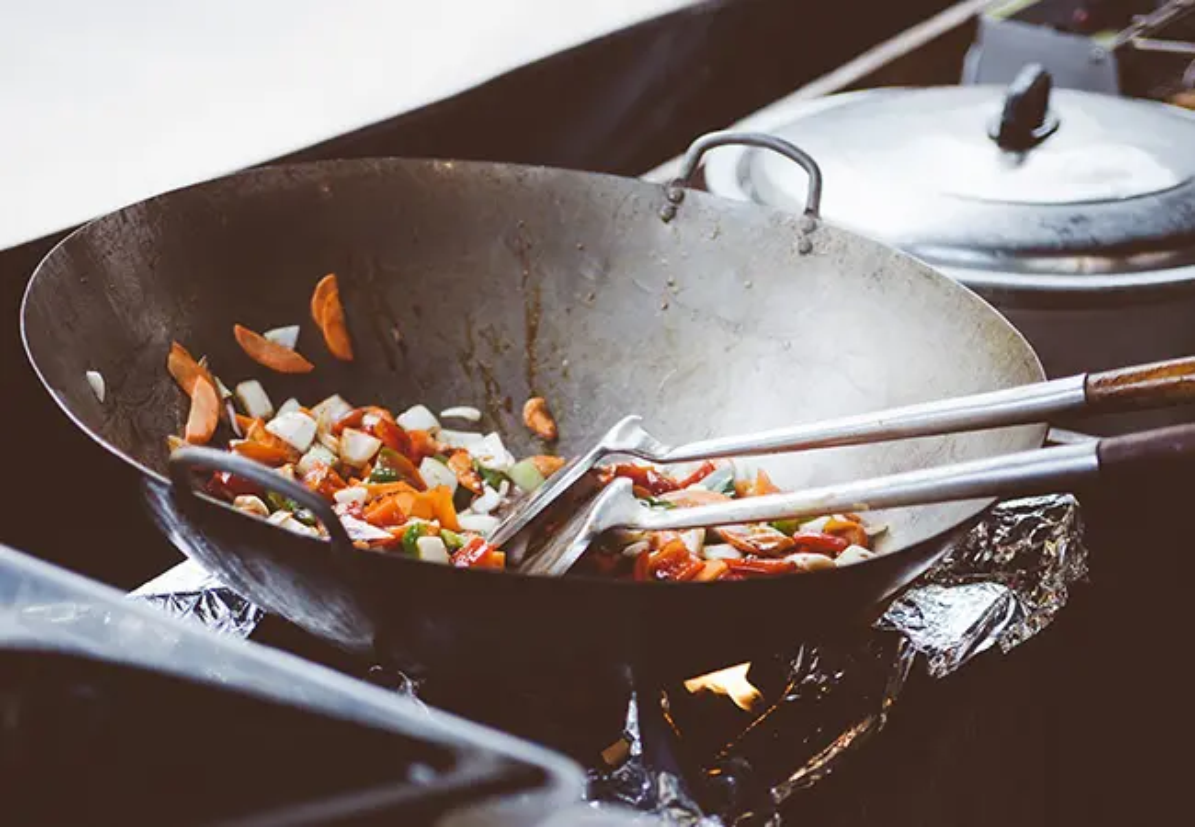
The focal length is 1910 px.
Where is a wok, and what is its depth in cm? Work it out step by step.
Pixel: (508, 340)
Edges: (30, 333), (1045, 429)
Size in pixels = sqrt((1045 - 30)^2 + (429 - 333)^2) = 1020 px
Actual size: about 42.5 cm
Distance from the camera = focal length * actual size / size in pixels = 1910 * 42.5 / 1020 = 79.6 cm
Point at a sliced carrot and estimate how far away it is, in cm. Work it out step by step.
Pixel: (331, 317)
Edges: (322, 278), (342, 361)
Size in pixels = sqrt((342 - 322)^2 + (361 - 278)^2) = 85 px
Actual size: about 3.7 cm
Distance from the camera = focal length * actual size / size in pixels = 1910 * 3.7 / 85 = 83.1 cm
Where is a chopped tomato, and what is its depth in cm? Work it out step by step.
Pixel: (762, 566)
Edges: (727, 565), (795, 566)
Size in pixels = sqrt((795 - 727)^2 + (566 - 565)^2) = 68 px
Actual size: about 2.6 cm
Distance from the camera = focal length * actual size / size in pixels = 1910 * 2.6 / 68 = 73.0 cm
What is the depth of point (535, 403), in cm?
84.8
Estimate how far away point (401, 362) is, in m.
0.846
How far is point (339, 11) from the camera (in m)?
0.944
